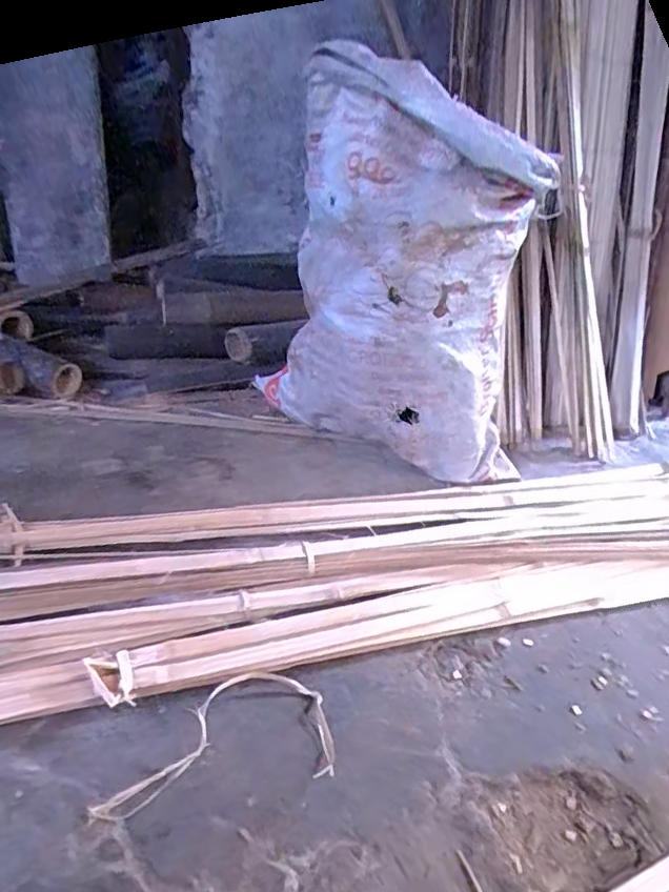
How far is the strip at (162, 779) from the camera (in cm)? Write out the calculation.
Edge pixels: (86, 810), (334, 756)
Real size ≈ 27.0 cm
Apparent size = √((334 - 86)² + (810 - 756)²) = 254 px
Focal length ≈ 600 px
Distance from the camera = focal length × real size / apparent size = 600 × 27.0 / 254 = 63.8 cm
